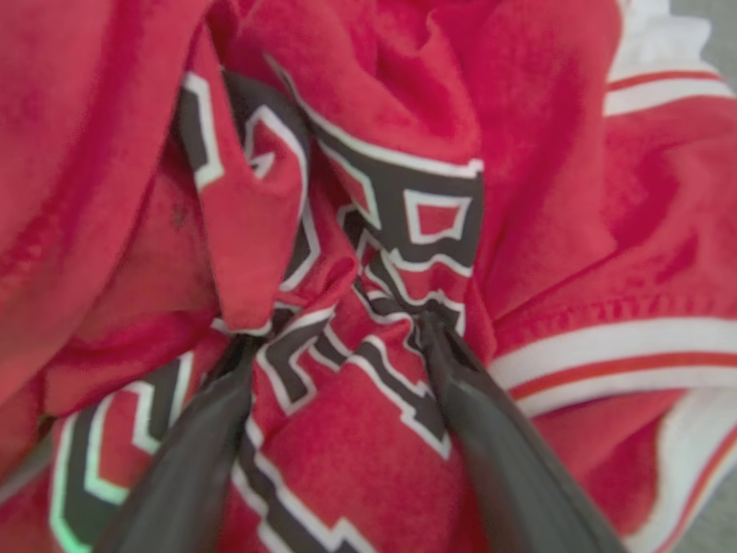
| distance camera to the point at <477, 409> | 2.9in. |
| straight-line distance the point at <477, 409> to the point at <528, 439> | 0.4in. |
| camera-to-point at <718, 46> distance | 5.9in. |
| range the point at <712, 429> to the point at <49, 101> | 6.4in. |
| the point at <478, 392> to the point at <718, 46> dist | 7.3in. |
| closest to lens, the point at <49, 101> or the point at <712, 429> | The point at <49, 101>. |
